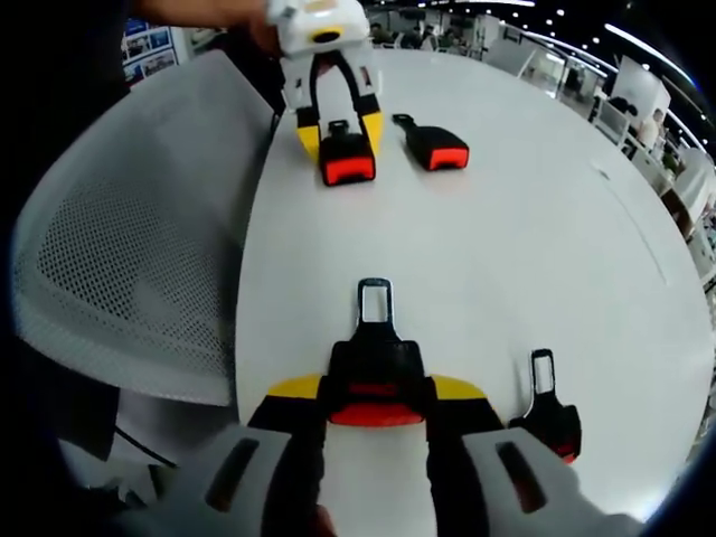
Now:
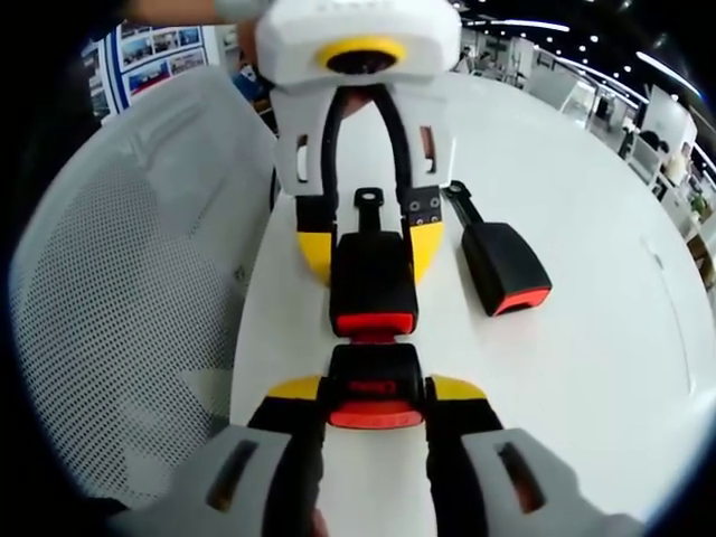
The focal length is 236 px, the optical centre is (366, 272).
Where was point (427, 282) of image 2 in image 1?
[382, 158]
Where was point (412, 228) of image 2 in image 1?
[363, 117]
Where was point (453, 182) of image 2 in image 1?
[401, 114]
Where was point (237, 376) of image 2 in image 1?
[251, 223]
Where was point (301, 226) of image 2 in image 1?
[300, 125]
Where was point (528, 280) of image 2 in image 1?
[449, 144]
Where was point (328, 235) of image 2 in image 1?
[316, 128]
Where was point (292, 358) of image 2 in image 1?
[293, 202]
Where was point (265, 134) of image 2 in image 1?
[258, 97]
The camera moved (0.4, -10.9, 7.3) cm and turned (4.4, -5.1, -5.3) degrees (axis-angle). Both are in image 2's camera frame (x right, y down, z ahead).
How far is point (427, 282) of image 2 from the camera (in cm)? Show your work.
Same point in image 1: (382, 158)
Lens distortion: too large to triangulate
Depth by eye ≈ 16.8 cm
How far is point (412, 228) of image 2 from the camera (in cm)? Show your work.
Same point in image 1: (363, 117)
Lens distortion: too large to triangulate
Depth by eye ≈ 13.6 cm
